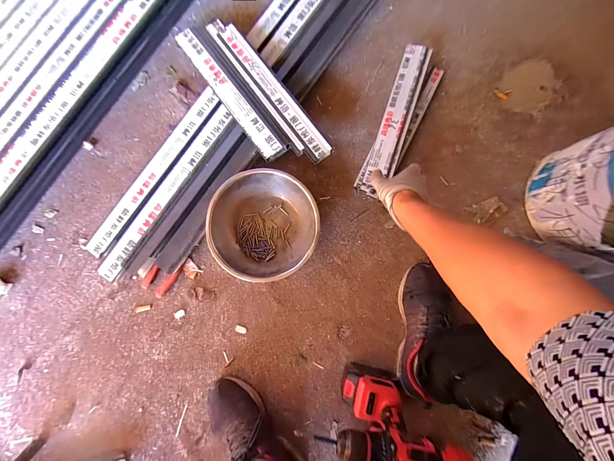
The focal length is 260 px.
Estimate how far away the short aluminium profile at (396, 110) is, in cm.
60.8
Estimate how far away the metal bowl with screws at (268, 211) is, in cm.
59.7
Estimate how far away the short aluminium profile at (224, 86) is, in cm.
59.2
